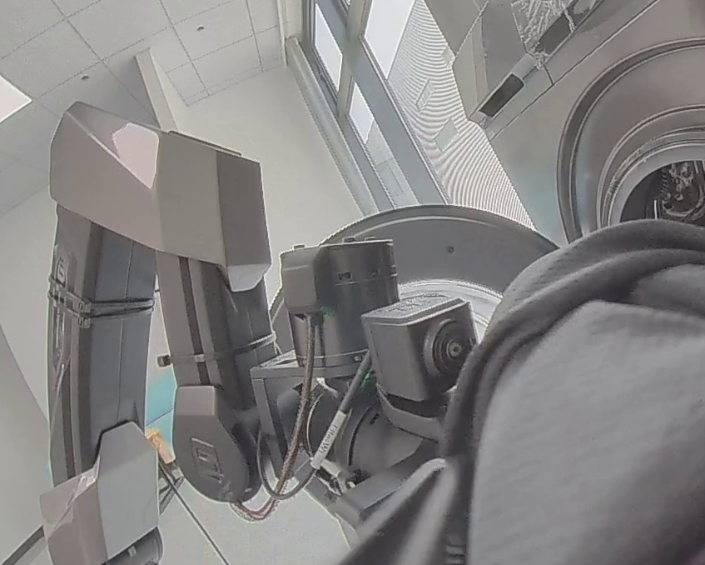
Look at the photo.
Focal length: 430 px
The point at column 503, row 41 lies at roughly 0.37 m from the camera.
From the camera, the point at column 331, row 212 is more distant than the point at column 299, row 397 by 3.77 m.
The distance from the point at column 331, row 212 to the point at column 215, row 97 is 1.60 m.
Looking through the camera, the point at column 215, row 97 is about 4.08 m away.
Out of the point at column 253, row 8 and the point at column 633, row 99, closest to the camera is the point at column 633, row 99.
The picture puts the point at column 349, row 142 at a depth of 3.94 m.
